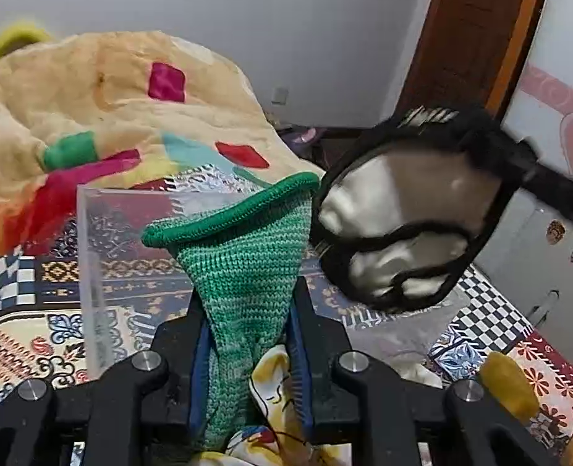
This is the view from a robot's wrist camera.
When you look at this picture and think about how far things are from the camera, which would you say is nearer, the surface at (x=245, y=449) or the bulky patchwork blanket at (x=80, y=128)? Answer in JSON. Answer: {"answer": "surface at (x=245, y=449)"}
How much farther off is the surface at (x=387, y=112) than the surface at (x=71, y=437) (cm)? Answer in JSON. Answer: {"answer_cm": 235.4}
Can you see a green knitted glove? Answer in JSON. Answer: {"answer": true}
